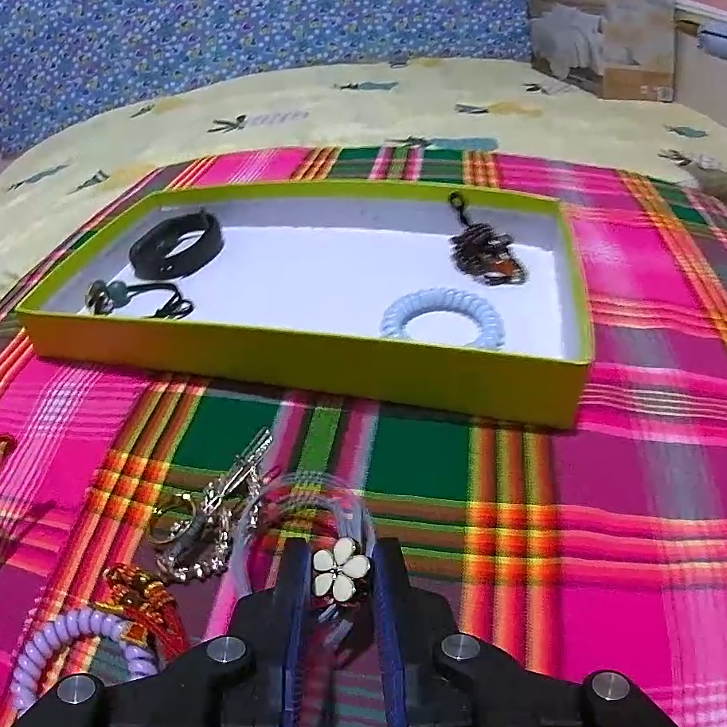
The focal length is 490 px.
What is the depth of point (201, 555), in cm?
15.6
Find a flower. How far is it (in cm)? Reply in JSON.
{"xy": [338, 566], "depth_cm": 11.9}
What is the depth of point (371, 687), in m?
0.12
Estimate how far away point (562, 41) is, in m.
0.98
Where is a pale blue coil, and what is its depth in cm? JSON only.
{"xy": [452, 300], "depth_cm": 22.1}
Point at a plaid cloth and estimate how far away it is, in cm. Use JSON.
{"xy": [713, 541], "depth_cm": 13.5}
